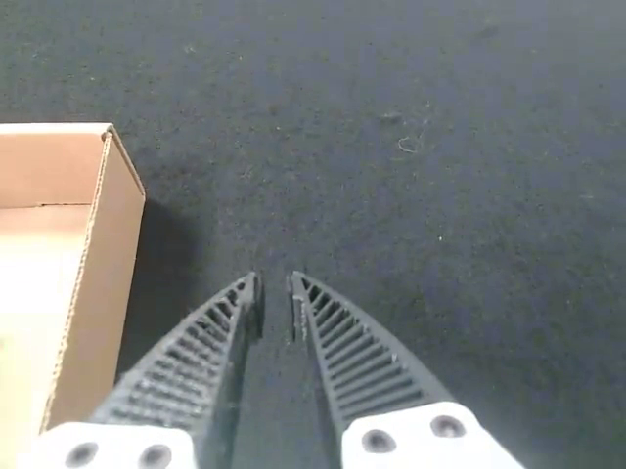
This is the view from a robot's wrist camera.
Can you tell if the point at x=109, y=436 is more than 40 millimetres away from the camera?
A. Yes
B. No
A
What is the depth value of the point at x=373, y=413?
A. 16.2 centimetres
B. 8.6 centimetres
B
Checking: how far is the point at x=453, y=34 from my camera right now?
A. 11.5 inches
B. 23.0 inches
A
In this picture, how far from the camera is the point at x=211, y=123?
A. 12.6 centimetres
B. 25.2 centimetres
B
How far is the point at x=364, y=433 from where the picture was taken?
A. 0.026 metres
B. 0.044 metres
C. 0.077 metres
C
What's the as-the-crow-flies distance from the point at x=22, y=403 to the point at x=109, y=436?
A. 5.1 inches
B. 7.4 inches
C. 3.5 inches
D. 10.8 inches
A
